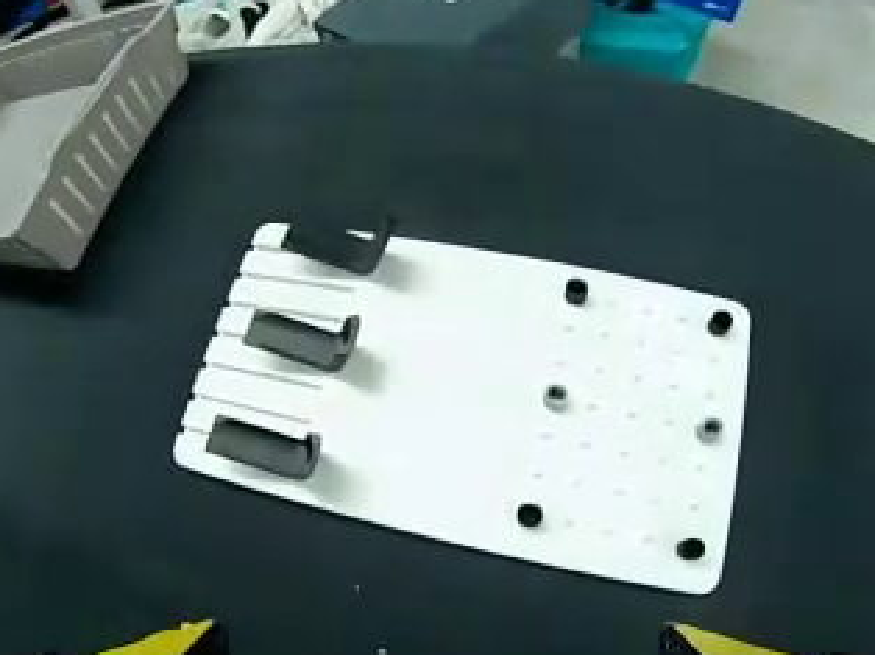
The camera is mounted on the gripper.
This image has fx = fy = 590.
the board seen at <631, 441>, width
Answer in centimeters. Format: JSON
Answer: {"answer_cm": 16}
